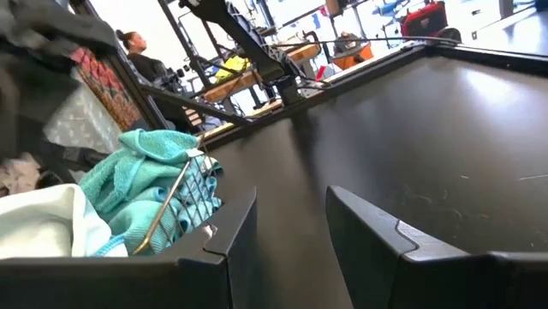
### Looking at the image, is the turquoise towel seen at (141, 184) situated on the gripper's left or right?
For the turquoise towel seen at (141, 184), it's left.

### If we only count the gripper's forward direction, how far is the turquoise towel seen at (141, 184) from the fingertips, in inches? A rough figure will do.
Roughly 7 in.

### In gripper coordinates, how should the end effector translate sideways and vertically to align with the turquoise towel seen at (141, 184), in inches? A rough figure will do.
You'd move 6 in to the left and 3 in down.

